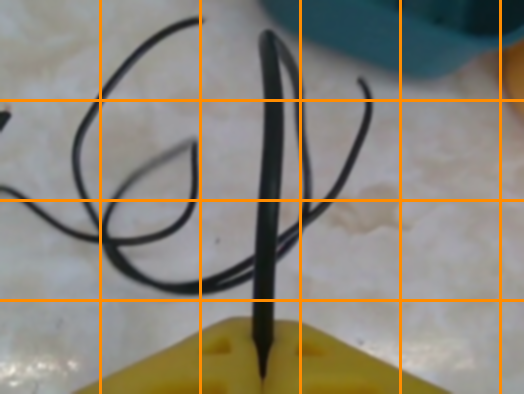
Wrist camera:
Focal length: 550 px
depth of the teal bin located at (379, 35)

0.279 metres

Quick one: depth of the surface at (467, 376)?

0.290 metres

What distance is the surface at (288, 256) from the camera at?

0.284 metres

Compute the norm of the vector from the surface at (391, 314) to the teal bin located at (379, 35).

0.145 metres

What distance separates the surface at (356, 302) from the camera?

0.286 metres

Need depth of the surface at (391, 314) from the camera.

0.289 metres

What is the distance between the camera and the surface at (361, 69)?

0.324 metres

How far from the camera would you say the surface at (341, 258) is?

0.290 metres

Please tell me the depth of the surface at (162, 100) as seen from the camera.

0.289 metres

